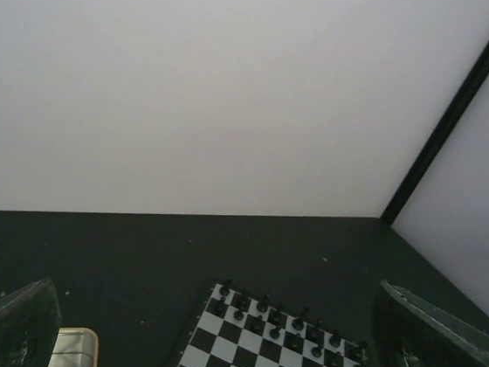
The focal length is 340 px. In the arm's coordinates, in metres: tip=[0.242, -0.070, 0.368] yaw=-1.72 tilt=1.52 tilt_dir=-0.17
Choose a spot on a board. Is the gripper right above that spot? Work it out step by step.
Board: at (223, 356)
Where the gripper would land: below the image
Error right in the image ~ 0.101 m
Error up in the image ~ 0.229 m
Image right, in the arm's axes = (cos(yaw), sin(yaw)) = (cos(-1.72), sin(-1.72)) = (-0.149, -0.989)
Image up, in the arm's axes = (-sin(yaw), cos(yaw)) = (0.989, -0.149)
Move = error right * image right + error up * image up = 0.101 * (-0.149, -0.989) + 0.229 * (0.989, -0.149) = (0.211, -0.134) m
Goal = tip + move = (0.242, -0.070) + (0.211, -0.134) = (0.453, -0.204) m
Distance to move = sqrt(0.211**2 + (-0.134)**2) = 0.250 m
Lined up (within 0.02 m)? 0.250 >= 0.02, so no
